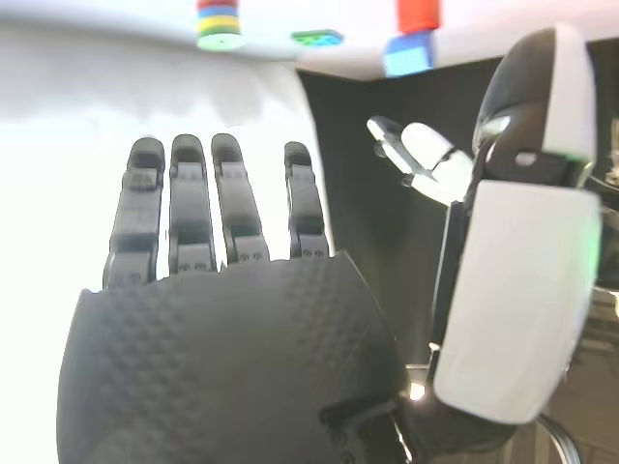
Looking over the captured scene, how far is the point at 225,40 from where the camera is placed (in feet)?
1.051

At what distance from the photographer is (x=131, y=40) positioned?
0.416 metres

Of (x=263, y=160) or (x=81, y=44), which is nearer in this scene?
(x=81, y=44)

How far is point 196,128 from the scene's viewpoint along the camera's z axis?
1.480 ft

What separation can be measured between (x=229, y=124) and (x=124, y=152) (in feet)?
0.537

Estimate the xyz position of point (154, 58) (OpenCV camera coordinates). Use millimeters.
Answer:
(-228, -277, 433)

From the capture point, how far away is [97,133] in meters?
0.382

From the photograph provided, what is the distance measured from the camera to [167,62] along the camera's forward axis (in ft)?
1.459

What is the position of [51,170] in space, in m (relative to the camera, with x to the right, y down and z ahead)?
(-0.312, -0.094, 0.356)

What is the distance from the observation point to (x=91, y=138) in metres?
0.379

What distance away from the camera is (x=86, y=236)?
0.379m

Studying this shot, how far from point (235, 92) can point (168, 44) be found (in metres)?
0.116

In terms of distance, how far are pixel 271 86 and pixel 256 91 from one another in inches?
1.56

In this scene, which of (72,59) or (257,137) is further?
(257,137)

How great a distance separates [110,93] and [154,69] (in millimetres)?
75

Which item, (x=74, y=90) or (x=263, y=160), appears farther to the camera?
(x=263, y=160)

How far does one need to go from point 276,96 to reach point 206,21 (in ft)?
0.866

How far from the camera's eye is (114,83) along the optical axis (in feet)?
1.307

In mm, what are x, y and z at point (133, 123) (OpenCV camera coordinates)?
(-238, -169, 405)

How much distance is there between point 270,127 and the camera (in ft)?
1.785

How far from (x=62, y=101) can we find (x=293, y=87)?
0.378 metres
